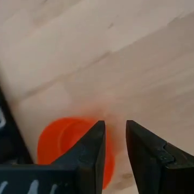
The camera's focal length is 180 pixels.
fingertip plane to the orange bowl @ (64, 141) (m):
0.138
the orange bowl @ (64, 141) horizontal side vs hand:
left
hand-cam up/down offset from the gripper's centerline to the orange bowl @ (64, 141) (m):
down 0.101
